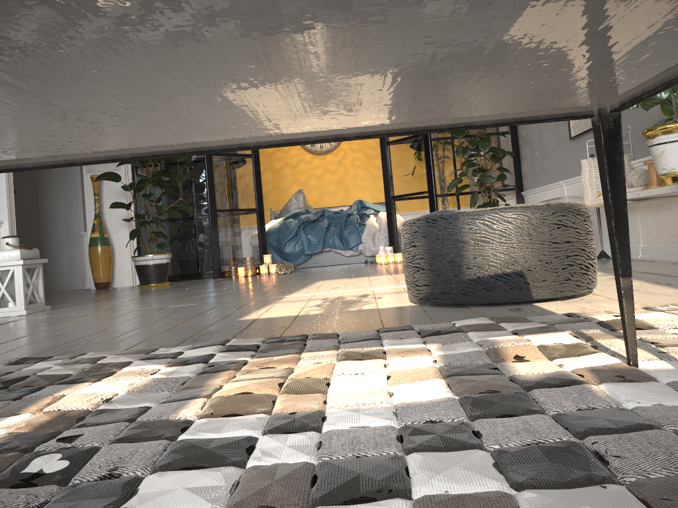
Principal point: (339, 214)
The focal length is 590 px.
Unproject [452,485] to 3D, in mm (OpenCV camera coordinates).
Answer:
(114, 272, 586)

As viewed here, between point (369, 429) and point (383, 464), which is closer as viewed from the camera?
point (383, 464)

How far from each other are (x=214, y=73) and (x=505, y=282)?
1.58 meters

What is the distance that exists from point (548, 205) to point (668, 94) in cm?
101

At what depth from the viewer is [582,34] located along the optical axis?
58 cm

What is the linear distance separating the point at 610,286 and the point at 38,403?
2.05 meters

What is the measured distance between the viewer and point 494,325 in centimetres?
149

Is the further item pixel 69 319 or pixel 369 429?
pixel 69 319

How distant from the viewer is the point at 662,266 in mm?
2942

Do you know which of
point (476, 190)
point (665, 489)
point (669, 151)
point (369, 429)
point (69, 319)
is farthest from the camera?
point (476, 190)

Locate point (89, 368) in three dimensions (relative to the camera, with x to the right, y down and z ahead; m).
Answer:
(-0.59, 0.37, 1.39)

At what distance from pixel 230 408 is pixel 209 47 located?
2.08ft

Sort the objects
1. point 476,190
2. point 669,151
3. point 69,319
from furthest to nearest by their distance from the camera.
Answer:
point 476,190 → point 69,319 → point 669,151

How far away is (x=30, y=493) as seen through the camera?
68 centimetres

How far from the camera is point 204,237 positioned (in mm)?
6034

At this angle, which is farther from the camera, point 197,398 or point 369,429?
point 197,398

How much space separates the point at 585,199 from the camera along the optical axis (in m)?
3.56

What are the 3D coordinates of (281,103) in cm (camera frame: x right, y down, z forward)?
(-7, -14, 75)

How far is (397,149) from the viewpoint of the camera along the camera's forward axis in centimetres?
587

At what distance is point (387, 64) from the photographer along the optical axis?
621 millimetres

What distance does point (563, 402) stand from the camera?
32.8 inches

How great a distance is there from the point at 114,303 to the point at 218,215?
80.0 inches

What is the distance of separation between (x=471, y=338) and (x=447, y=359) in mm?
231
